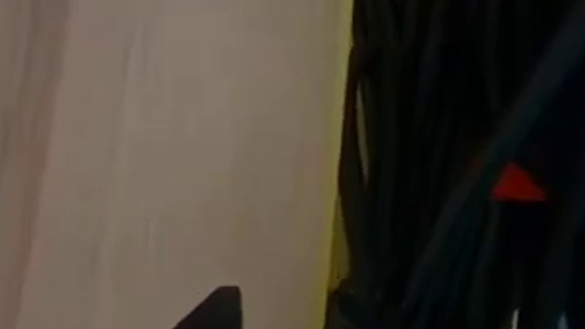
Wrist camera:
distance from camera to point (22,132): 167mm
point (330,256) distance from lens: 171mm
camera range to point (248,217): 170mm
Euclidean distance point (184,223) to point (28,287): 47mm
